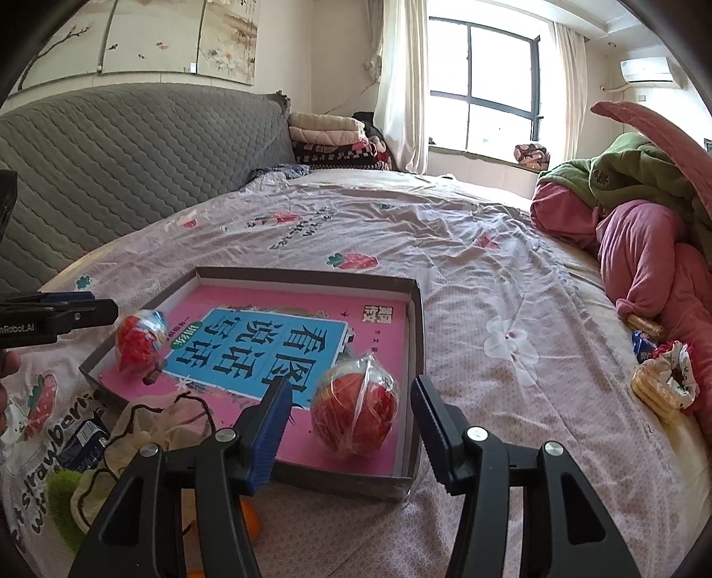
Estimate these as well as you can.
Estimate the real-world distance between the spot at pixel x=126, y=307 and the spot at pixel x=417, y=527. A rough figure will do. Reply in plain English. Measured point to point, the spot at pixel x=126, y=307 and the spot at pixel x=417, y=527 are 0.41 meters apart.
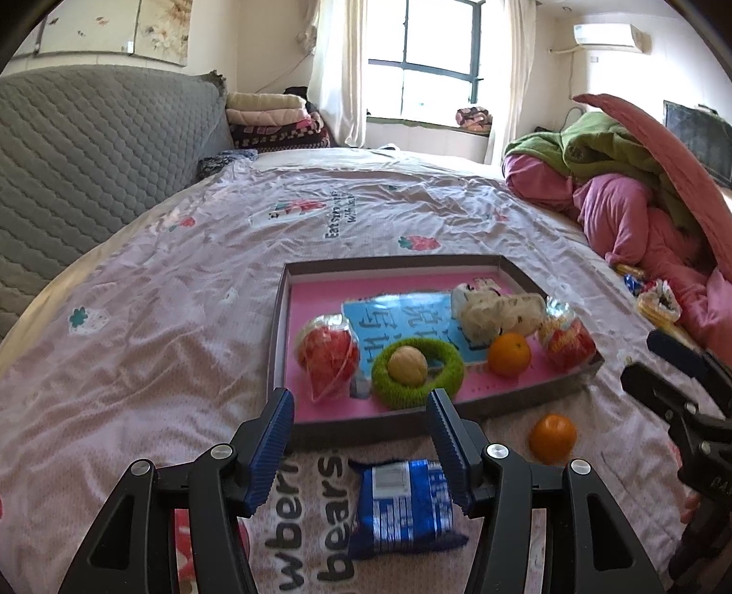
Estimate the real-world distance between the spot at pixel x=295, y=459 and the spot at pixel x=535, y=446. A rough figure will do. Reply in plain English. Measured point to point, the spot at pixel x=295, y=459 and the spot at pixel x=535, y=446 are 0.17 meters apart.
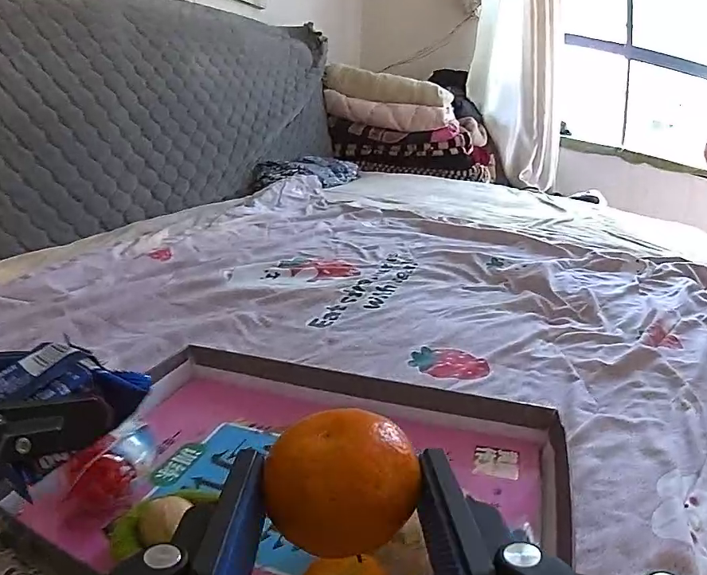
Estimate the real-world distance between the spot at pixel x=303, y=350 and the spot at pixel x=635, y=41. A rough figure will do. Reply in plain English. Measured point to point, the spot at pixel x=303, y=350 and the spot at pixel x=635, y=41 are 3.47 meters apart.
